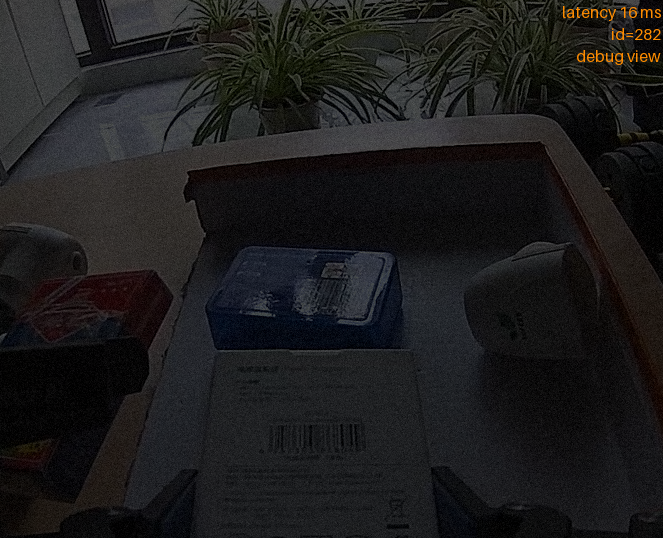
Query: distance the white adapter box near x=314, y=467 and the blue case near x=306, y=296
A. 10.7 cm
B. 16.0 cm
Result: B.
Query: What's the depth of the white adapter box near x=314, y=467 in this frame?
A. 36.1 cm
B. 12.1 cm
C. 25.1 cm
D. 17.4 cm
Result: B.
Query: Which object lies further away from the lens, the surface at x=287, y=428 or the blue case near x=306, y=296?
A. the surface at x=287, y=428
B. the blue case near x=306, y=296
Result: B.
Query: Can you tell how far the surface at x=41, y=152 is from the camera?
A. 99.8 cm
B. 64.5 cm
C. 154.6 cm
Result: C.
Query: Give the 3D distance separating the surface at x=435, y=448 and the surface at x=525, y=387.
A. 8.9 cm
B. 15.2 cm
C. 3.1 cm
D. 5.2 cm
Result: D.
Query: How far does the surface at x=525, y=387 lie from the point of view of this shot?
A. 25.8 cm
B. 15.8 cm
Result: A.
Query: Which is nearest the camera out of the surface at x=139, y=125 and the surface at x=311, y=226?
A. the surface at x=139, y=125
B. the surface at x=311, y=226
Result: B.
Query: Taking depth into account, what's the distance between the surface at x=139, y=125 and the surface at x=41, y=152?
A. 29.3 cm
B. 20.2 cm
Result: A.
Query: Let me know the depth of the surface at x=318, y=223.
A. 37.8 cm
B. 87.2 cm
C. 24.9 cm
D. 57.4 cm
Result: A.
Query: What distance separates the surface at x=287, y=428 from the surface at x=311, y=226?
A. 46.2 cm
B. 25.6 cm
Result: B.
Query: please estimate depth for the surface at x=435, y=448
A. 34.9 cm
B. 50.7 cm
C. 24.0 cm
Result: C.
